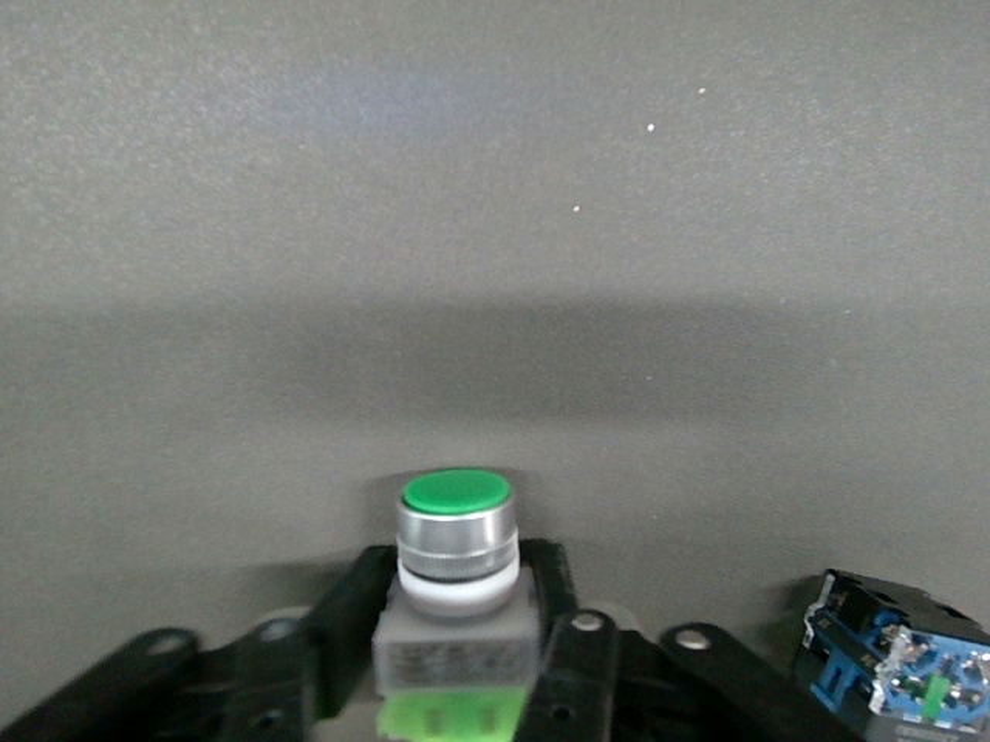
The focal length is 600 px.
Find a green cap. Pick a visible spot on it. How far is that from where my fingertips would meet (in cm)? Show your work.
Where the fingertips would meet: pixel (462, 604), depth ~ 16.4 cm
Green cap: pixel (455, 490), depth ~ 13.9 cm
Forward = object depth - fingertip depth = 13.9 - 16.4 = -2.5 cm
Right of the fingertips ~ 0.0 cm
Down from the fingertips ~ -3.6 cm
Distance = sqrt(forward**2 + right**2 + down**2) = sqrt((-2.5)**2 + 0.0**2 + (-3.6)**2) = 4.4 cm
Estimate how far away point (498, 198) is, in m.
0.138
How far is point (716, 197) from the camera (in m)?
0.144
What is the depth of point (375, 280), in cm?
13.9
